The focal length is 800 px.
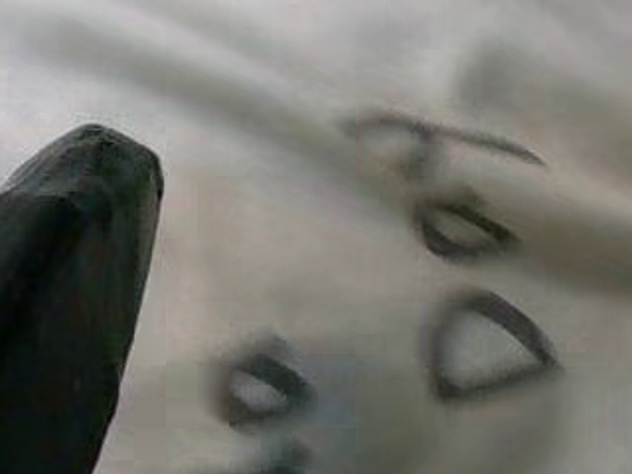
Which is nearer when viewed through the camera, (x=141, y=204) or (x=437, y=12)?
(x=141, y=204)

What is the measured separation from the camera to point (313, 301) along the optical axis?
0.474ft

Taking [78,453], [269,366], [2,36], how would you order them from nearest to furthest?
[78,453] → [269,366] → [2,36]

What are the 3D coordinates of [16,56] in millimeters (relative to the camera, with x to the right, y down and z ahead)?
(-61, -37, 164)

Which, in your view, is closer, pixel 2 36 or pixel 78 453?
pixel 78 453

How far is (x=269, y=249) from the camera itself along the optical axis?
0.477ft

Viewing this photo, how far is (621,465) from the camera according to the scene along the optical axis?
0.498ft

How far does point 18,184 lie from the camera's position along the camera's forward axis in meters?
0.081

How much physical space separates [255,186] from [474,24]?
55mm

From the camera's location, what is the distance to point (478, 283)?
148 mm

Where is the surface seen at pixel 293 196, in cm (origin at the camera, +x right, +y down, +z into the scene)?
(-0.4, -0.8, 14.7)

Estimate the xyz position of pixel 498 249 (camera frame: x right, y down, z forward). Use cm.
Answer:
(3.4, 0.2, 14.8)

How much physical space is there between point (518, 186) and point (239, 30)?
0.063 m

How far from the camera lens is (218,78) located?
15.4 cm

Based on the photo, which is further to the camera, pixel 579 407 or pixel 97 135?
pixel 579 407

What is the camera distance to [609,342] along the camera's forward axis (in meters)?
0.150

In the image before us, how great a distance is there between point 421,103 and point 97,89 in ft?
0.209

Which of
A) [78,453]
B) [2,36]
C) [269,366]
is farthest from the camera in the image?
[2,36]

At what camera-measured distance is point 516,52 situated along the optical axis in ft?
0.504

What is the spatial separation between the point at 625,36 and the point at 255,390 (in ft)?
0.334

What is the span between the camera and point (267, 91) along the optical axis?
6.00 inches

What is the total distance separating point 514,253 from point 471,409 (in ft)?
0.095

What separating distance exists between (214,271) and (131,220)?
0.055m
